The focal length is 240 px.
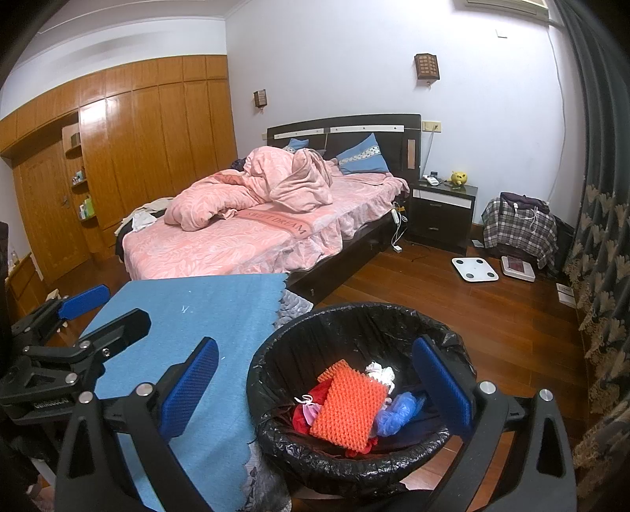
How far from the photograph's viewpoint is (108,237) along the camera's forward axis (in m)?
2.231

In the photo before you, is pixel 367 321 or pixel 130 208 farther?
pixel 130 208

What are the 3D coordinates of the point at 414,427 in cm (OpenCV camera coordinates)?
(15.4, 24.4, 29.1)

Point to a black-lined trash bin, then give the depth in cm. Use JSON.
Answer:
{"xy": [276, 347], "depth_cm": 39.7}

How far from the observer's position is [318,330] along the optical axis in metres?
0.452

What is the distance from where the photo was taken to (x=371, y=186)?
5.322 ft

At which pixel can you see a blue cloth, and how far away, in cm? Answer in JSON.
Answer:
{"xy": [205, 311], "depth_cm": 50.8}

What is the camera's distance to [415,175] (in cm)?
182.6

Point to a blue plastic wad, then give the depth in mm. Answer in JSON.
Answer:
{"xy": [395, 414], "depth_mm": 322}

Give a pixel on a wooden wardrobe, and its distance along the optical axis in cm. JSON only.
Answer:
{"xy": [138, 158], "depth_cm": 222.9}

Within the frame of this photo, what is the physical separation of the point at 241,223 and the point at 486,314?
1.373m

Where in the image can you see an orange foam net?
(348, 414)

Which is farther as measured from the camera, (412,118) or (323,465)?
(412,118)

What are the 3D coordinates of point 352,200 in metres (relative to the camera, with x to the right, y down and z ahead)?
(0.225, -0.411, 1.398)

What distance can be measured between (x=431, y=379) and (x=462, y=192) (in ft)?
5.732

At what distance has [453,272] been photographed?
140.7 cm

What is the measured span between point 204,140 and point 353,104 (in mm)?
2229

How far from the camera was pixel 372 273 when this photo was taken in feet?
4.909

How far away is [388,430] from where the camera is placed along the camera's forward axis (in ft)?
1.021

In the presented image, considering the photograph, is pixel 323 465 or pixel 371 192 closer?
pixel 323 465

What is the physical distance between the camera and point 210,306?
1.729ft

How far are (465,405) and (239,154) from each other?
402.0 cm
